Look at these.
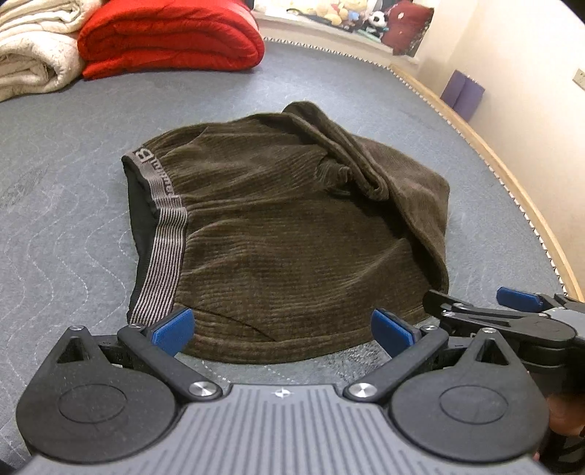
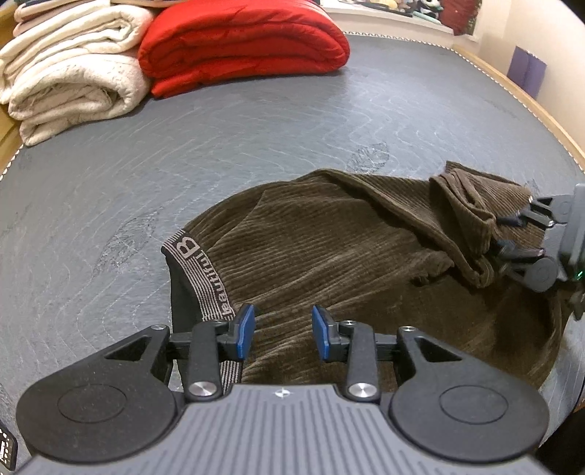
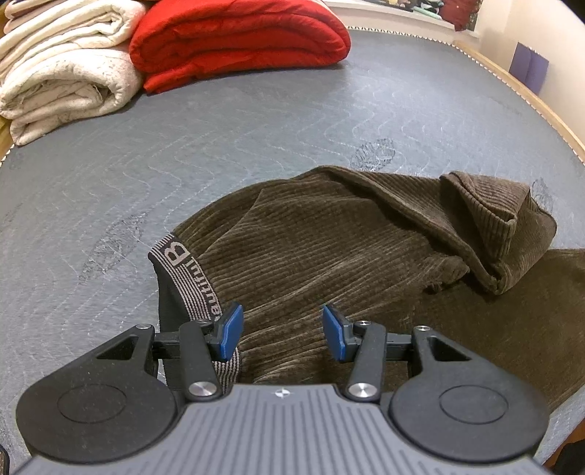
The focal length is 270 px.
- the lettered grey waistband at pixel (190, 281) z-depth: 0.283 meters
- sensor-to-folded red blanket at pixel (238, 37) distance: 0.518 meters
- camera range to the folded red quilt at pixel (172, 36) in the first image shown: 0.542 meters
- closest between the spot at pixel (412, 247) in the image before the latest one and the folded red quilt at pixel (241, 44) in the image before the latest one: the spot at pixel (412, 247) in the image before the latest one
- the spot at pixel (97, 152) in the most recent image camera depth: 0.478 meters
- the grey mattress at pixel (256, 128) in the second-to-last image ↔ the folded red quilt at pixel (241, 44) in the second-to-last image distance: 0.281 meters
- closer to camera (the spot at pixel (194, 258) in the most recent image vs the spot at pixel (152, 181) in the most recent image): the spot at pixel (194, 258) in the most recent image
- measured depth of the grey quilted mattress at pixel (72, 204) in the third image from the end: 0.322 meters
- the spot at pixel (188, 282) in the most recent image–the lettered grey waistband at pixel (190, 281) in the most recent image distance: 0.003 meters
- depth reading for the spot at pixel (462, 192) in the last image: 0.279 meters
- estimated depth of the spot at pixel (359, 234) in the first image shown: 0.383 meters
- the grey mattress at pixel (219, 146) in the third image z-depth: 0.451 meters
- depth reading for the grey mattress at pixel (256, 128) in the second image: 0.527 meters
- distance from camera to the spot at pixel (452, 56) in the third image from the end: 1.024 meters
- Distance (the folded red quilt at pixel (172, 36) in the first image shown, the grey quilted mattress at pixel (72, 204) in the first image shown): 0.560 meters
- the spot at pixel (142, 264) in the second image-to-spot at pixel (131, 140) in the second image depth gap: 0.183 meters
